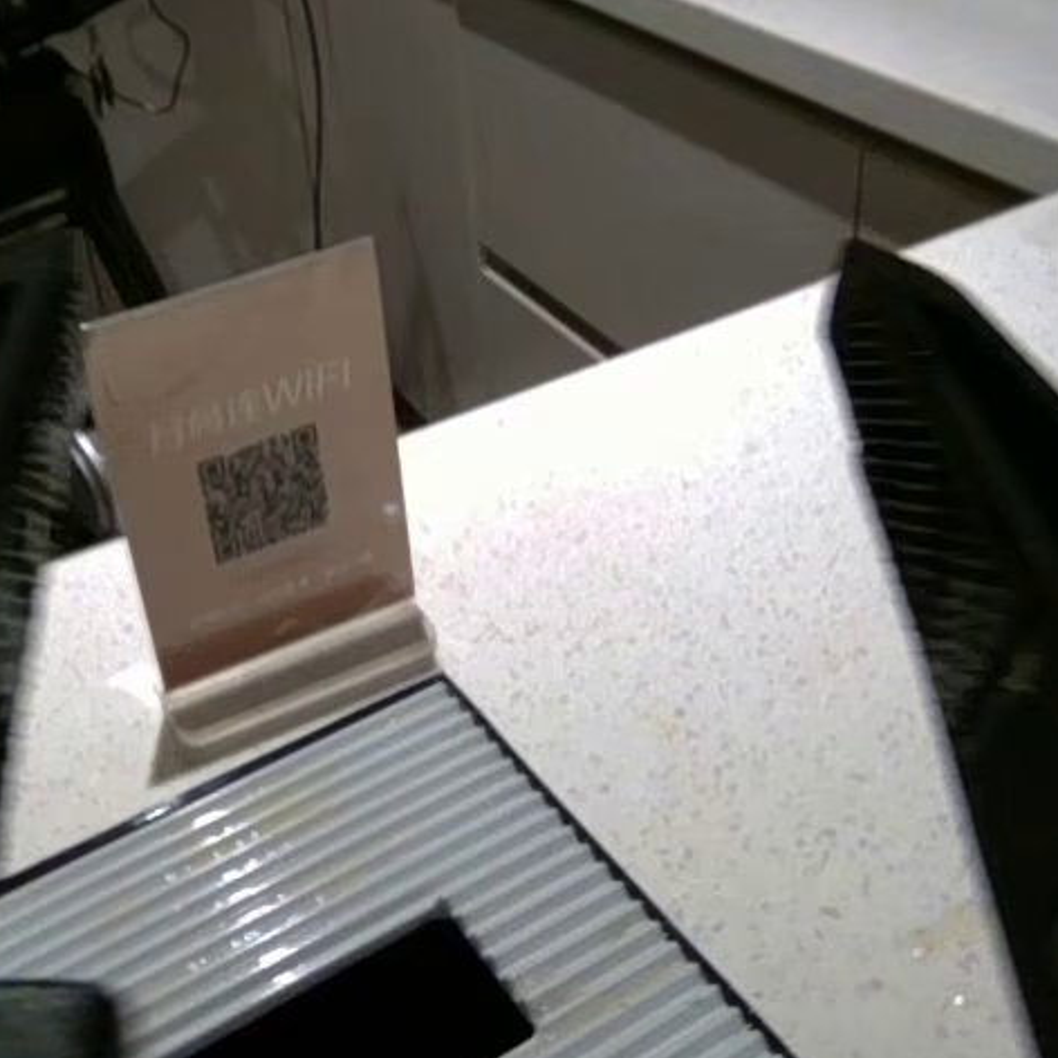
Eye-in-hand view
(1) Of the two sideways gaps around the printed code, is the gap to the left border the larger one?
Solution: No
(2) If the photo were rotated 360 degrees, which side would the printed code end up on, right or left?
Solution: Left
